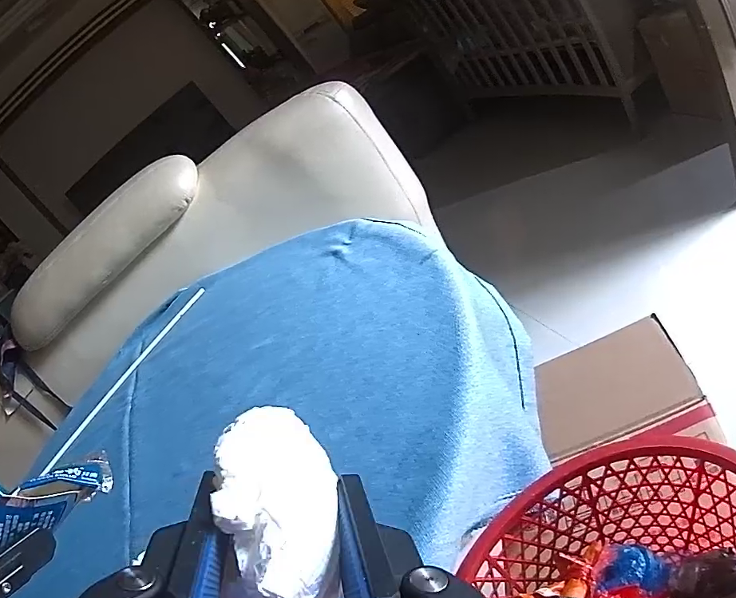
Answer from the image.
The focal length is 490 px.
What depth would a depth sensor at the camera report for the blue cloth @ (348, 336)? Around 47 cm.
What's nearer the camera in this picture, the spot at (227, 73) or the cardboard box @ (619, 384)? The cardboard box @ (619, 384) is the nearer one.
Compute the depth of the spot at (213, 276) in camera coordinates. Somewhere near 91 cm.
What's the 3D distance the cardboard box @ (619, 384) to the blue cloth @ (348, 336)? Roughly 29 cm.
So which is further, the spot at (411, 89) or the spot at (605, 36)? Farther: the spot at (411, 89)
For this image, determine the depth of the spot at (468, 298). Maybe 43 cm.
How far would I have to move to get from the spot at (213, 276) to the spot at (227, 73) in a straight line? About 371 cm, straight-line.
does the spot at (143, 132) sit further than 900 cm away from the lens no
